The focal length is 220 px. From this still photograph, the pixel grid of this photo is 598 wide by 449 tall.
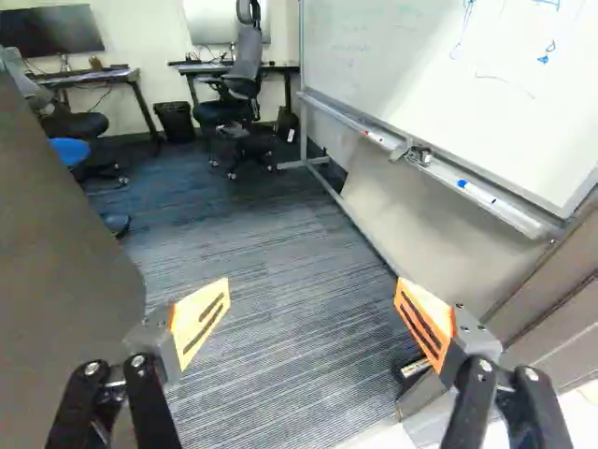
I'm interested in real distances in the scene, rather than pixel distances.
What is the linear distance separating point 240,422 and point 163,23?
130.08 inches

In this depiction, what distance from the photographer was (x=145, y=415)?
0.081 m

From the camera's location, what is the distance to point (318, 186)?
1.967 meters

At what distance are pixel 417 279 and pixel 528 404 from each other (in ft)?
3.746

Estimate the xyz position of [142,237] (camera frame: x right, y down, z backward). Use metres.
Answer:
(-1.067, 0.026, -1.439)

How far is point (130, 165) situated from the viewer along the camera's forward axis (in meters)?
2.239

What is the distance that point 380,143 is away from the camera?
0.915 meters

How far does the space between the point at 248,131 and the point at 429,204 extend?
5.419 ft

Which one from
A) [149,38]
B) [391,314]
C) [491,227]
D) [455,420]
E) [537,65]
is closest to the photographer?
[455,420]

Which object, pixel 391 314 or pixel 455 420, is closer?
pixel 455 420

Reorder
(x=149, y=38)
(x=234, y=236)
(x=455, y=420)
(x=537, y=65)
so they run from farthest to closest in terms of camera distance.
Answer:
(x=149, y=38) → (x=234, y=236) → (x=537, y=65) → (x=455, y=420)

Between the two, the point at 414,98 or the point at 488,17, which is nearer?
the point at 488,17

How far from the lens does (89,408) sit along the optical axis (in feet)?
0.273

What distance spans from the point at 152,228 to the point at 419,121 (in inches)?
65.09

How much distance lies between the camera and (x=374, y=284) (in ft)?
3.925

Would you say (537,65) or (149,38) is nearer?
(537,65)

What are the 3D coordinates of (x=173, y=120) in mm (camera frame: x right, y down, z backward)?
(-1520, -1283, -2520)

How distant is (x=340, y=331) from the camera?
1.000m

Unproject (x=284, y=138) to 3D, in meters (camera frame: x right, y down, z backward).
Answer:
(-0.281, -1.173, -2.773)

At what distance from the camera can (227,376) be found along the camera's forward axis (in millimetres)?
864

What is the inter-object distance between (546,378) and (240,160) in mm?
2377

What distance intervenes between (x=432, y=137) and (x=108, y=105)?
129.88 inches

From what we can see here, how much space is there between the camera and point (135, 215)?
1606 mm
